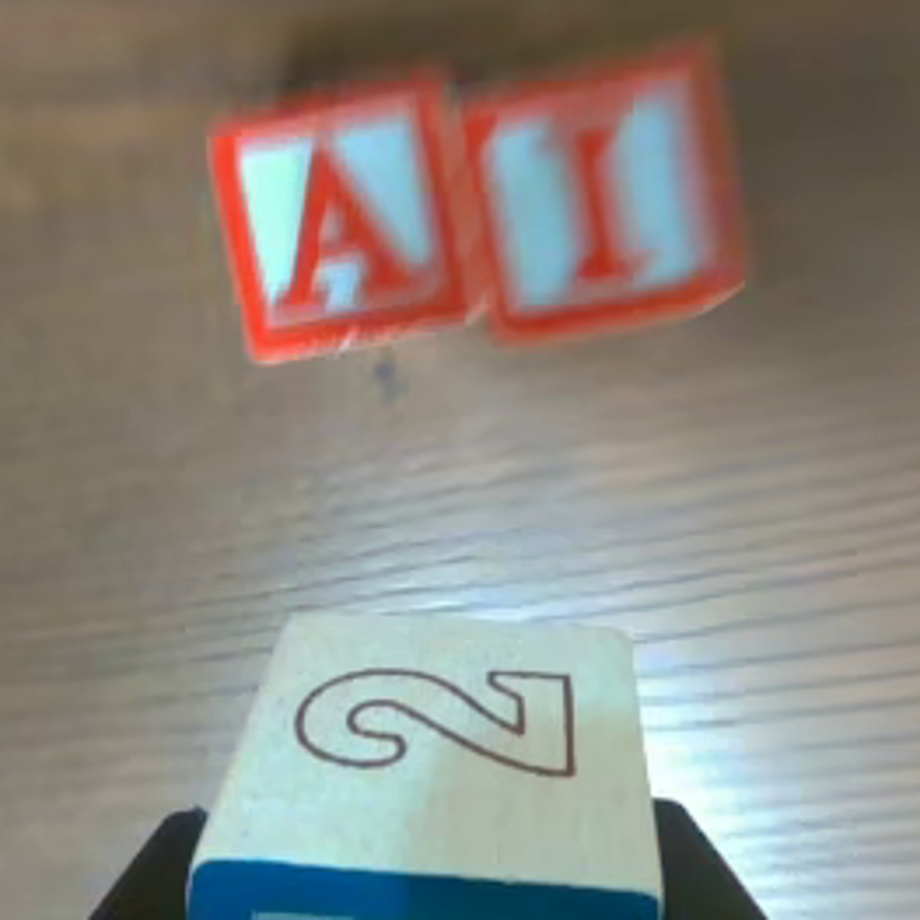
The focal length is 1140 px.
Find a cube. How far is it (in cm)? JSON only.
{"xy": [334, 169], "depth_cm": 13.8}
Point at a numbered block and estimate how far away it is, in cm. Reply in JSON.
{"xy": [428, 841], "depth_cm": 7.2}
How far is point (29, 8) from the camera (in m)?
0.172
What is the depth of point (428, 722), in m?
0.083
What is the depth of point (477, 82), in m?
0.163
